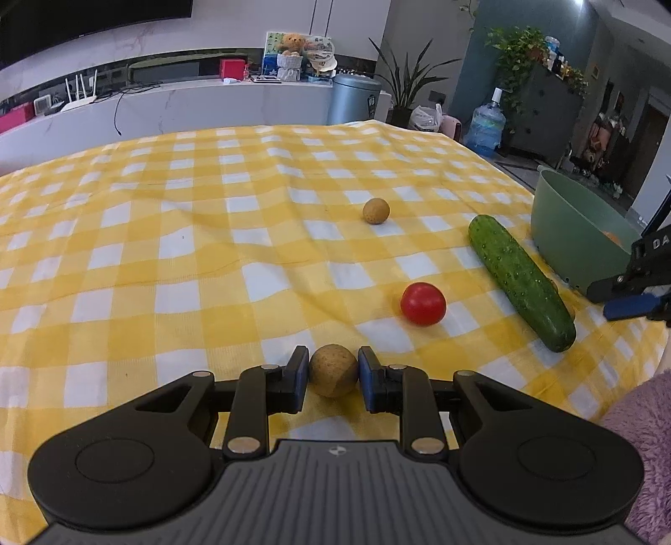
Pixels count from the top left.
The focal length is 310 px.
Prompt: Which is closer: the small tan round fruit, the red tomato?
[A] the small tan round fruit [B] the red tomato
Response: [A] the small tan round fruit

Prompt: Which of the yellow checked tablecloth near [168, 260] and the green bowl is at the greater distance from the camera?
[A] the yellow checked tablecloth [B] the green bowl
Response: [B] the green bowl

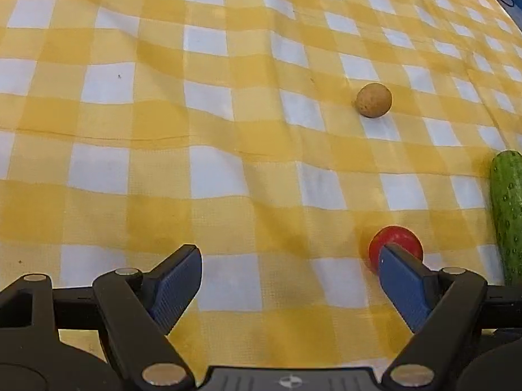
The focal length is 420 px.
Prompt: Which is closer: the brown fruit, the yellow checked cloth?
[A] the yellow checked cloth [B] the brown fruit
Response: [A] the yellow checked cloth

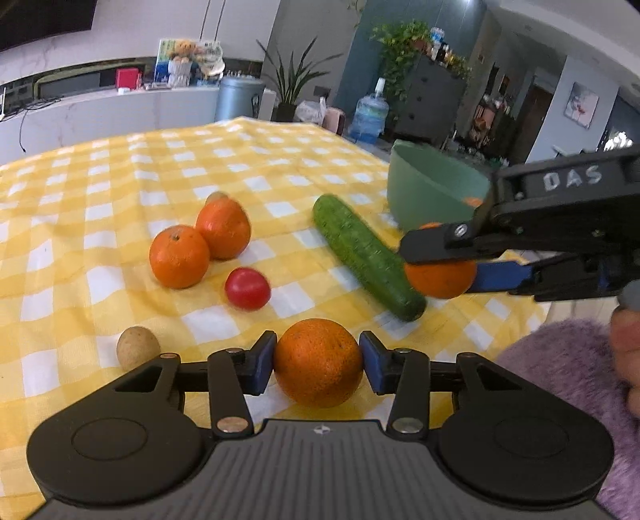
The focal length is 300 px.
Prompt: Which is closer: the red tomato, the cucumber?
[A] the red tomato [B] the cucumber
Response: [A] the red tomato

